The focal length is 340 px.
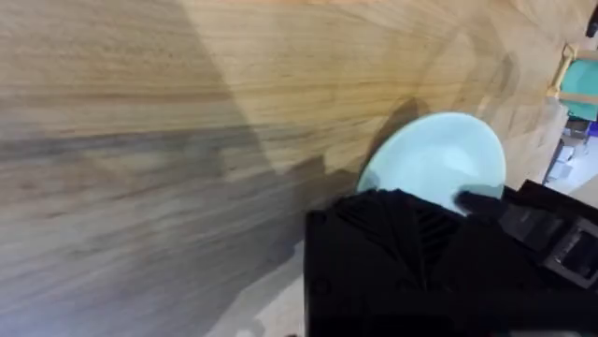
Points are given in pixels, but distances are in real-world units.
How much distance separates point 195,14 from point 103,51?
0.092 ft

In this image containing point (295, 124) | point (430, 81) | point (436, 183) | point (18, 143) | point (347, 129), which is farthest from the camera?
point (430, 81)

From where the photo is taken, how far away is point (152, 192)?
108mm

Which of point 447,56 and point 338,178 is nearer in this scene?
point 338,178

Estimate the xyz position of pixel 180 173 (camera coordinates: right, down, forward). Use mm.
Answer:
(-38, 1, 113)

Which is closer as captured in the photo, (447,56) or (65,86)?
(65,86)

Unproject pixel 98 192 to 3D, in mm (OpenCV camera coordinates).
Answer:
(-56, 6, 96)

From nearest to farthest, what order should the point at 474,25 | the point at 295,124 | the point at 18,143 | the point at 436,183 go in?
1. the point at 18,143
2. the point at 295,124
3. the point at 436,183
4. the point at 474,25

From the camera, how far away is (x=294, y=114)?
0.470 feet

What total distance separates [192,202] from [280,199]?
0.05 m

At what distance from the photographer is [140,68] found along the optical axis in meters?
0.09

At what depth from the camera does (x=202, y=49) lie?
10.4 cm

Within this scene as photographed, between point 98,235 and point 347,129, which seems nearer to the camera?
point 98,235

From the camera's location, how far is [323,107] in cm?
15.6

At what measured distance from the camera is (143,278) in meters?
0.12

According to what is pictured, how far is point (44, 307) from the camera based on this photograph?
0.313ft

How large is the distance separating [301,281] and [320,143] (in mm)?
81

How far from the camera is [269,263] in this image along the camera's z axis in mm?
165

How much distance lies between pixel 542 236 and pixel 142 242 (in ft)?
0.75

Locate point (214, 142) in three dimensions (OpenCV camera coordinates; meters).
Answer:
(-0.029, -0.010, 0.119)

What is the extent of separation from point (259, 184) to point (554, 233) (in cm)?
19.1

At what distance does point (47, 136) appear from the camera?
0.271 ft

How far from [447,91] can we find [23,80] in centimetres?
25.3
